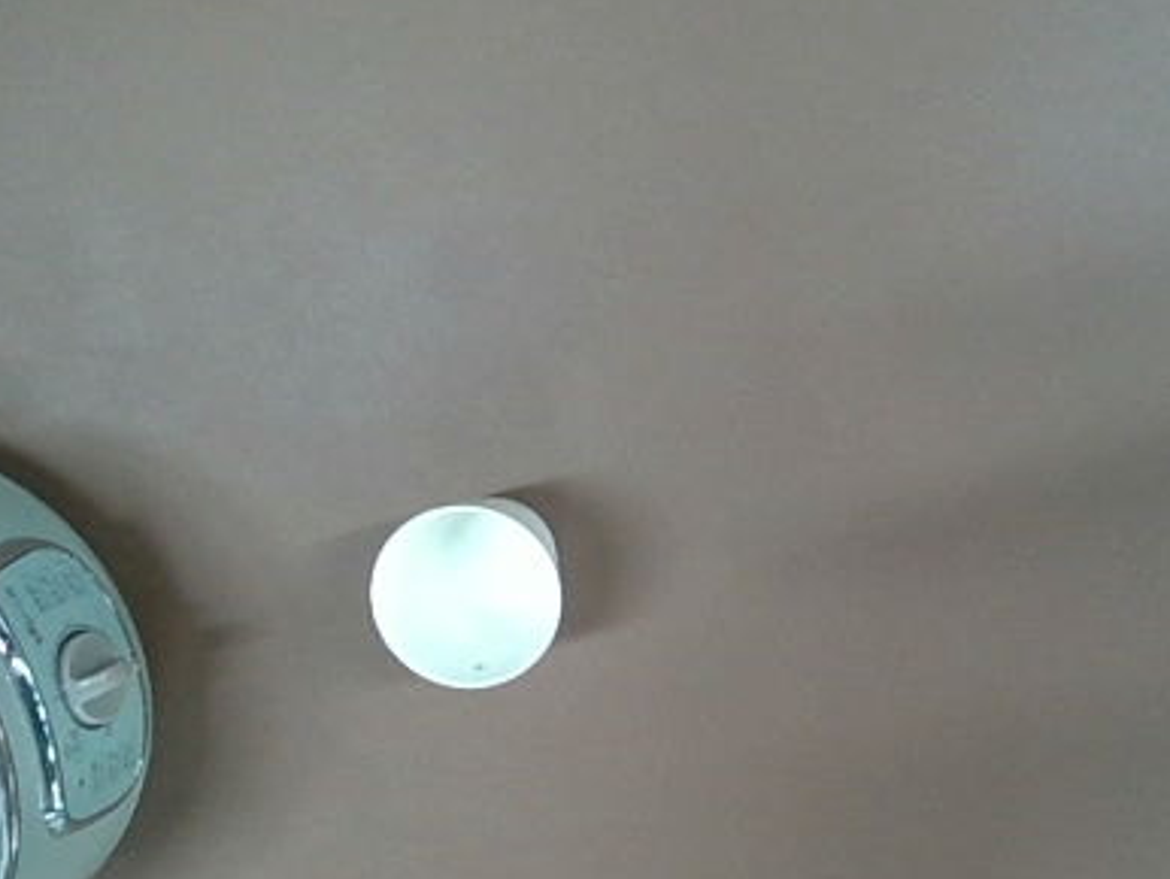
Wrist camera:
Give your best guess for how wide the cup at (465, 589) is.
around 7.8 centimetres

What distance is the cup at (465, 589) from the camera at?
around 50.6 centimetres

